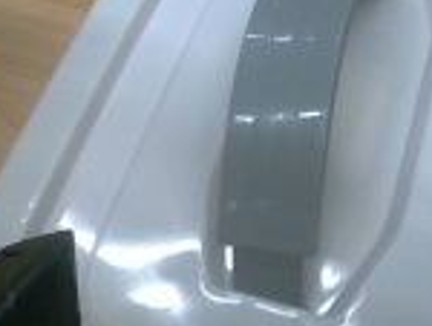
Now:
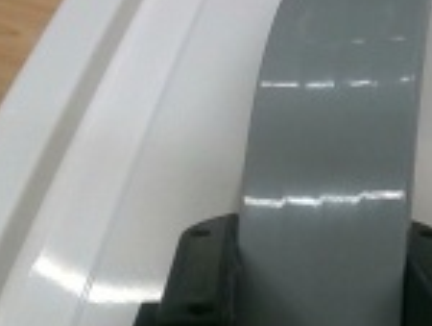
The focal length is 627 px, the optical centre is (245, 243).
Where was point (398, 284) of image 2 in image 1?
moved
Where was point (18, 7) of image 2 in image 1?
out of view
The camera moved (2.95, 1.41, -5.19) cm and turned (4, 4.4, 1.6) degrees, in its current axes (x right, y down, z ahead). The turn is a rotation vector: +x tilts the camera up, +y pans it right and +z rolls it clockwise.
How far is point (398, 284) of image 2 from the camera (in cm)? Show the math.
Same point in image 1: it moved, so can't triangulate
Estimated depth ≈ 9.5 cm
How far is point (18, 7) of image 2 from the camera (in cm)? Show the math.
Same point in image 1: out of view, so can't triangulate
Estimated depth ≈ 28.8 cm
